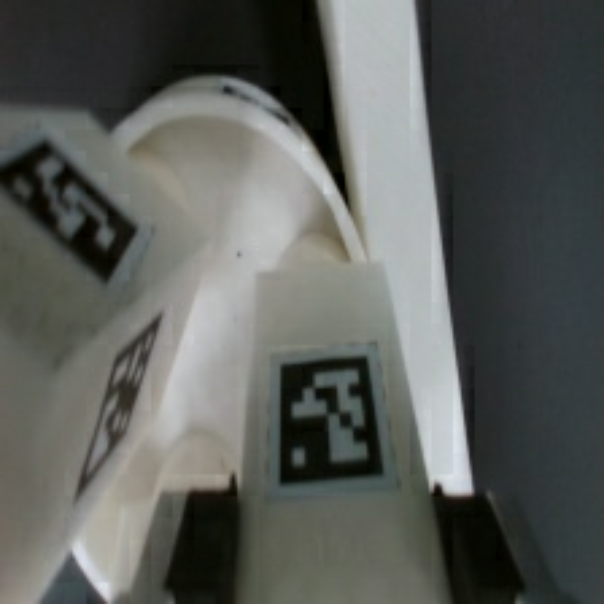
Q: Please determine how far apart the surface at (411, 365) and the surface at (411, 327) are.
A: About 7 mm
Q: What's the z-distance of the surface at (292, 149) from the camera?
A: About 111 mm
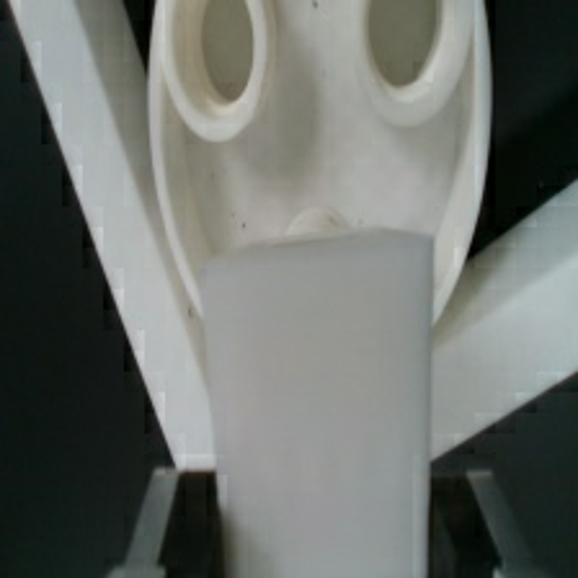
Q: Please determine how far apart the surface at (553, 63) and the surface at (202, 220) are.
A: About 125 mm
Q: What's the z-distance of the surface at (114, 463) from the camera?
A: About 193 mm
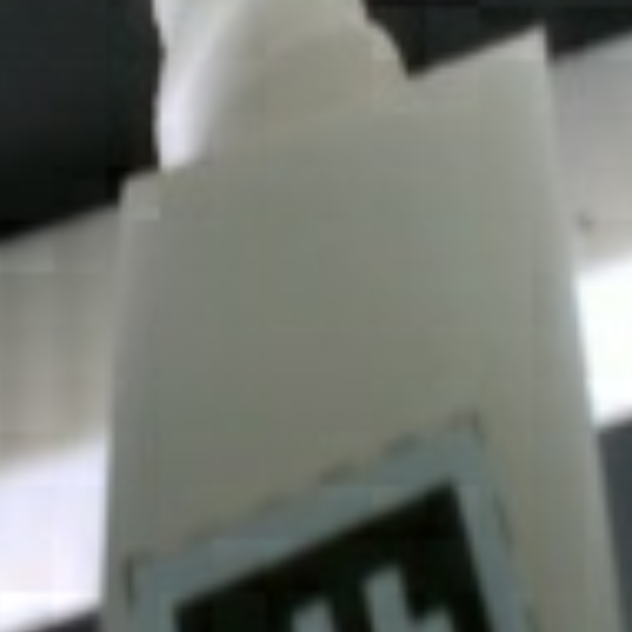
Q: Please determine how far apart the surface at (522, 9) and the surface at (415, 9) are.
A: About 19 mm
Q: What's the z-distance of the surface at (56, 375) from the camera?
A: About 161 mm
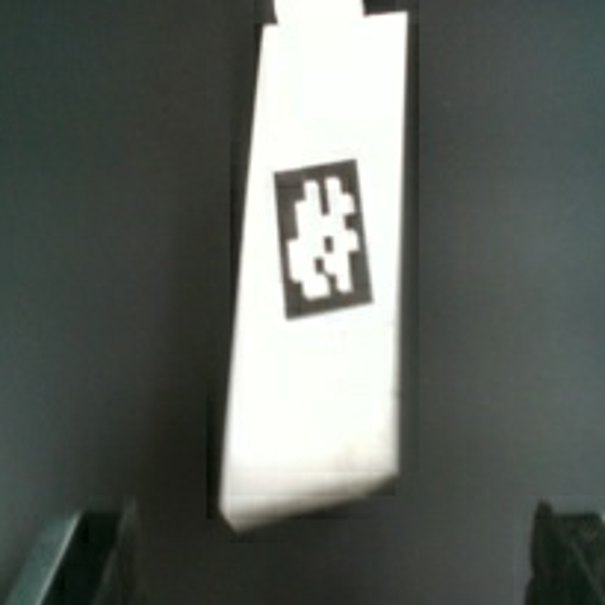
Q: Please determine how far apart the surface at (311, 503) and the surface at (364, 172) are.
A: About 43 mm
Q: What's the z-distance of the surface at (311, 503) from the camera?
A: About 94 mm
